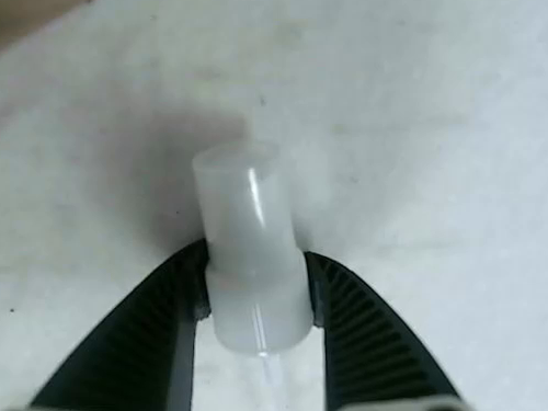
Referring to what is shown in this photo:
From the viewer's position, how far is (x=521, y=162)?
14.7 centimetres

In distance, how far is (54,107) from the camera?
0.126m

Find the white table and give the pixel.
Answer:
(447, 114)

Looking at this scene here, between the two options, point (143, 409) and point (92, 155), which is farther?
point (92, 155)

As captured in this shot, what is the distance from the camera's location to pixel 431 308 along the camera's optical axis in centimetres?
16.0

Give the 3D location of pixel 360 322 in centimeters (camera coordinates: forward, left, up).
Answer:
(11.0, -1.9, -2.6)

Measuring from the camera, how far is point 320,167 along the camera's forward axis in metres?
0.139

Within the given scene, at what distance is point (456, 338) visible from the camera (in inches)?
6.51

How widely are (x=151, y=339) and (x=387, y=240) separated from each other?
7.9 cm

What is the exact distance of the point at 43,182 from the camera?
0.130m

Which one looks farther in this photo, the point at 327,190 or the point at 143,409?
the point at 327,190

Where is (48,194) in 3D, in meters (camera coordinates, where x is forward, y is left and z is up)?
(0.132, 0.060, 0.003)

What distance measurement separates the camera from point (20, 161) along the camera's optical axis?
0.423 ft

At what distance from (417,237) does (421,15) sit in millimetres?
63

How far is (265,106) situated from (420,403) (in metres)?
0.080

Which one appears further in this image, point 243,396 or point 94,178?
point 243,396

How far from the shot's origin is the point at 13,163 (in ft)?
0.423

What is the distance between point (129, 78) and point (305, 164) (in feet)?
0.166
